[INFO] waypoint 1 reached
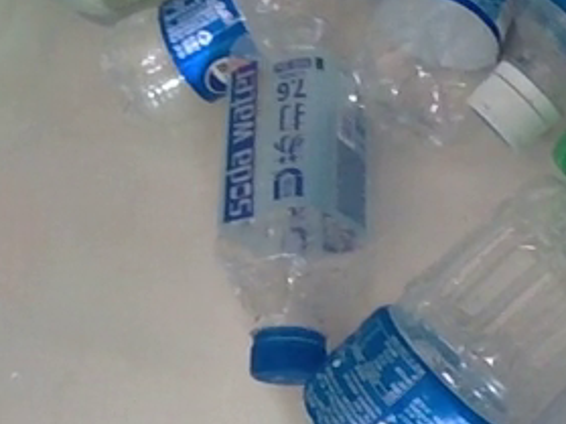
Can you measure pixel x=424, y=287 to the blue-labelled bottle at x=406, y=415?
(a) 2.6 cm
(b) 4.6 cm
(b) 4.6 cm
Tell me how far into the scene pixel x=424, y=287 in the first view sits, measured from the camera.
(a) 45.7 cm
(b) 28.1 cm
(b) 28.1 cm
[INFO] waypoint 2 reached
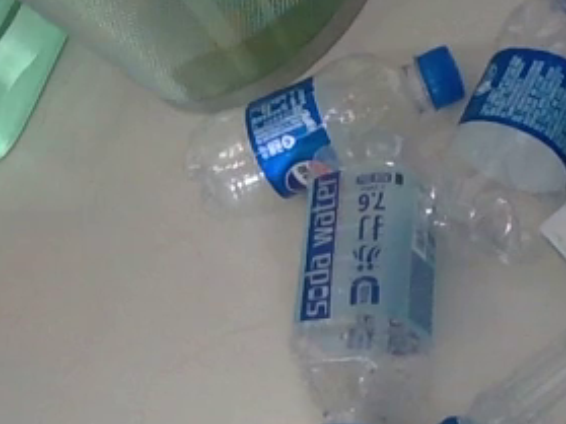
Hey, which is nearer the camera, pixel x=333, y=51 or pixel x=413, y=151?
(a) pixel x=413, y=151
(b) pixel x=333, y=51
(a) pixel x=413, y=151
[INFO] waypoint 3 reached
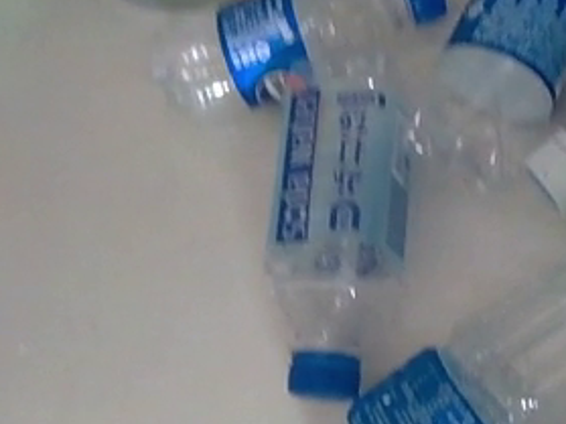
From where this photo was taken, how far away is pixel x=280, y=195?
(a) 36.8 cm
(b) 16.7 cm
(a) 36.8 cm
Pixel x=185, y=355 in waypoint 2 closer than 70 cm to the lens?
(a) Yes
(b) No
(a) Yes
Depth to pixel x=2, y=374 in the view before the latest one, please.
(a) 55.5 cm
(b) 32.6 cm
(a) 55.5 cm
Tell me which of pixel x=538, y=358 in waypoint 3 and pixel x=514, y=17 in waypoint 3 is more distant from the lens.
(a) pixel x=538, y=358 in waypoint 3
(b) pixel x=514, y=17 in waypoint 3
(b) pixel x=514, y=17 in waypoint 3
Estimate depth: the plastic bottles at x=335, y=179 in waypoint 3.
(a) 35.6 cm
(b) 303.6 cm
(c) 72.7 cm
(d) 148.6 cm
(a) 35.6 cm
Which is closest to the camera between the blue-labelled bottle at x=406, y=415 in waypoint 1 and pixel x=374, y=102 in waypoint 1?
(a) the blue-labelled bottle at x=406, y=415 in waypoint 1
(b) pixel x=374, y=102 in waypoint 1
(a) the blue-labelled bottle at x=406, y=415 in waypoint 1
